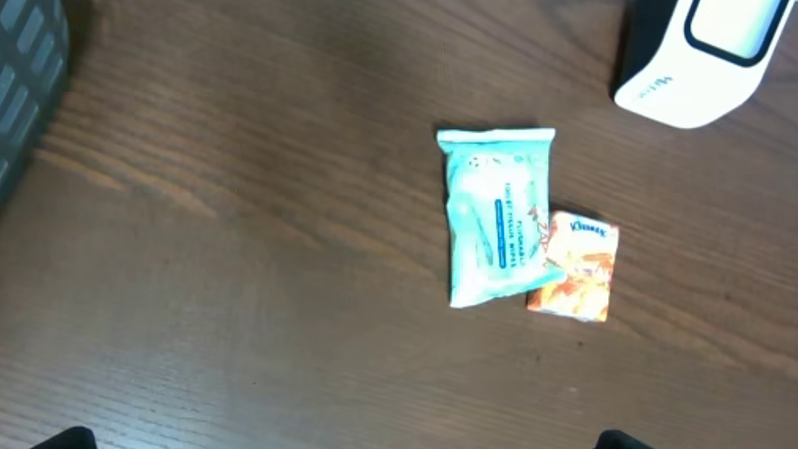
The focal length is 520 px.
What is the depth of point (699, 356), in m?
0.43
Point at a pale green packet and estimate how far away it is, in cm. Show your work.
Pixel: (496, 166)
Edges: (495, 131), (508, 295)
Size in pixels = sqrt((508 - 495)**2 + (295 - 131)**2) = 165 px
Actual size ~ 12.2 cm
Depth = focal length * actual size / size in pixels = 520 * 12.2 / 165 = 38.4 cm
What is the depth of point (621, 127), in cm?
42.8
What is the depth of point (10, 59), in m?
0.24
